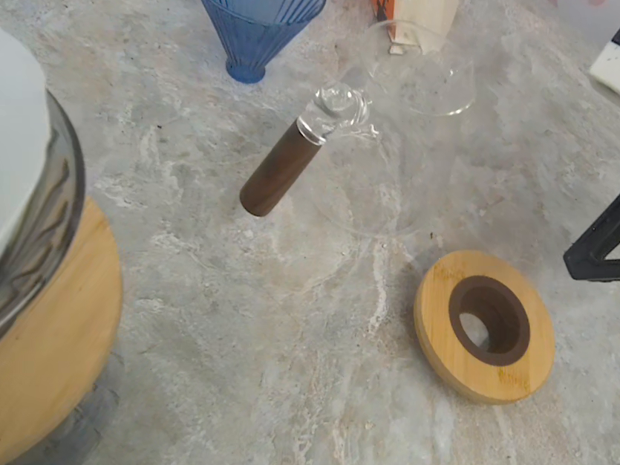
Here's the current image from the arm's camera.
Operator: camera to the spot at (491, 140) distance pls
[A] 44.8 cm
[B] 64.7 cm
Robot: [A]
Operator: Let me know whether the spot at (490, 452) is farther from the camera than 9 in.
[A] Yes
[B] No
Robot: [A]
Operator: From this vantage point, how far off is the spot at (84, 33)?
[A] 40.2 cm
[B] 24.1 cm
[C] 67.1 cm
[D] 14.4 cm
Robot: [A]
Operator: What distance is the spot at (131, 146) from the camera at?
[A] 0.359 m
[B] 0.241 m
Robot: [A]
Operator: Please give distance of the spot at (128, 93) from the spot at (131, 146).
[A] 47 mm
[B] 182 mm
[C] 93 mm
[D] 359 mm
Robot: [A]
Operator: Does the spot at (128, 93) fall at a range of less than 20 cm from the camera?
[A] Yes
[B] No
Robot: [B]
